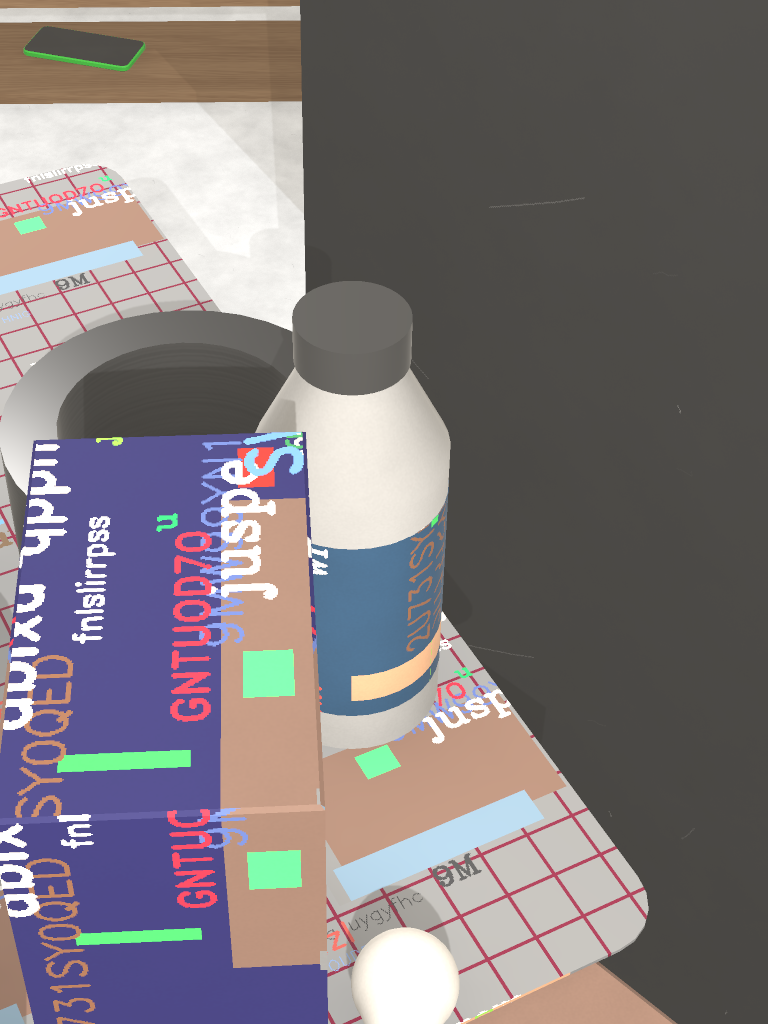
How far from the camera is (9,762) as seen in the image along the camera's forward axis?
1.013ft

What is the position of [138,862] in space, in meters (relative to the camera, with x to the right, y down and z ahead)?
(-0.043, 0.062, 0.310)

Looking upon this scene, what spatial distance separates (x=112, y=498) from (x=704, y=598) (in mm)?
590

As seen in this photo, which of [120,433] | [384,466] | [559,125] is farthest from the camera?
[559,125]

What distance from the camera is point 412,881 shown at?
481 millimetres

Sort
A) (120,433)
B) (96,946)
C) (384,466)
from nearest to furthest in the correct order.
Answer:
(96,946) → (384,466) → (120,433)

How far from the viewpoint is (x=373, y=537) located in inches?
17.93

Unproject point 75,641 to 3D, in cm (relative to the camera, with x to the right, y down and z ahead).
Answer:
(-5.8, 2.4, 33.0)

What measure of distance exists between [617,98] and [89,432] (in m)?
0.323

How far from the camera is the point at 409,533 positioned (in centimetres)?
46.1

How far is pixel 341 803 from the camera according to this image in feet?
1.640

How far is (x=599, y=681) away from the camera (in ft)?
3.303

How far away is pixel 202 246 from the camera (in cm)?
214.8

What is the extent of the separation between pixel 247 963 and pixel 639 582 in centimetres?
62.4

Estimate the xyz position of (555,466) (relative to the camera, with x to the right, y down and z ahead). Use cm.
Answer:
(9.1, -2.4, 93.7)

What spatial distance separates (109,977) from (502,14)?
57.1 cm

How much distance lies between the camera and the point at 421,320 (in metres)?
0.956

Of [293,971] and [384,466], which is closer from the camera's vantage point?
[293,971]

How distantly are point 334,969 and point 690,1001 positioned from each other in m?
0.707

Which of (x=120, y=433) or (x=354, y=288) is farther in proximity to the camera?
(x=120, y=433)

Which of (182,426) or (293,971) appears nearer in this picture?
(293,971)

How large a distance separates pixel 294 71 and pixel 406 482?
206.5 cm

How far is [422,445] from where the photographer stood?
452mm
